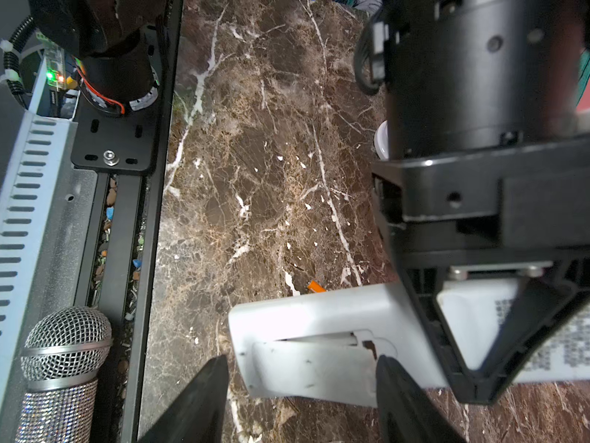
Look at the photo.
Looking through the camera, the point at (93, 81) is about 248 mm away.
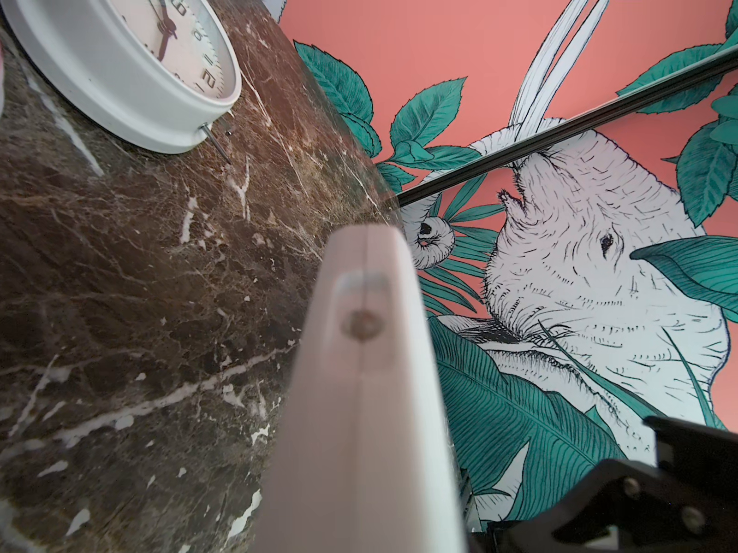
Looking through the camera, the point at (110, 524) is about 140 mm away.
